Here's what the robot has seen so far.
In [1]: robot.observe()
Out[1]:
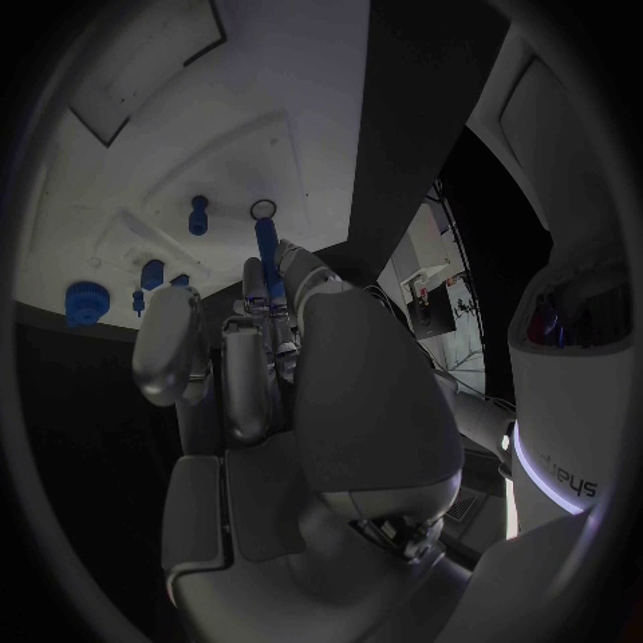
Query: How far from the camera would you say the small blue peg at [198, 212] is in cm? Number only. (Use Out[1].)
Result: 10
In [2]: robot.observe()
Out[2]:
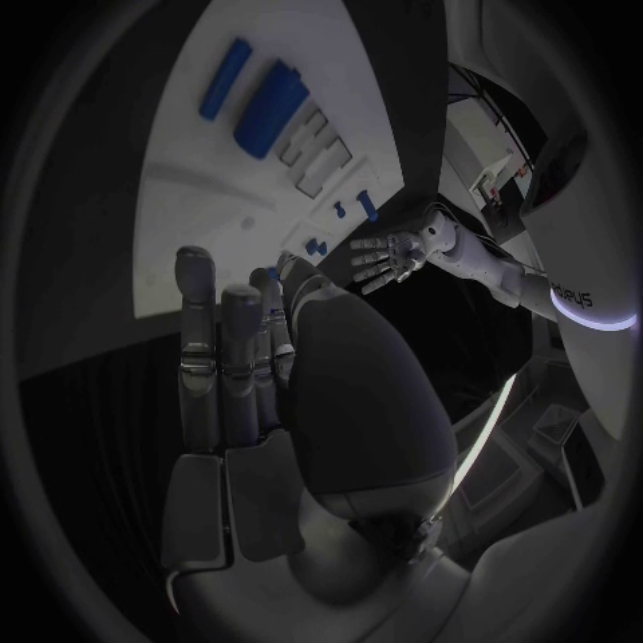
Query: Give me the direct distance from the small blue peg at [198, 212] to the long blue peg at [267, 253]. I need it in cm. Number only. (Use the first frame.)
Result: 6
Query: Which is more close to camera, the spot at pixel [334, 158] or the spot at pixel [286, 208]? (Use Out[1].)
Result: spot at pixel [334, 158]
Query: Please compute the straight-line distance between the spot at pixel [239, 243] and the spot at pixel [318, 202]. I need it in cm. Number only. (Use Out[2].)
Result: 13
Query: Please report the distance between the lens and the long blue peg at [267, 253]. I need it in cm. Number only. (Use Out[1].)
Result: 14
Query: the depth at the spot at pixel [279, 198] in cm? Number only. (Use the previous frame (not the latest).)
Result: 13
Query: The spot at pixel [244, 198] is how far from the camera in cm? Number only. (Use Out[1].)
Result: 12
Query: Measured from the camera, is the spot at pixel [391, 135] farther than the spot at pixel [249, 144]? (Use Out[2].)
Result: Yes.
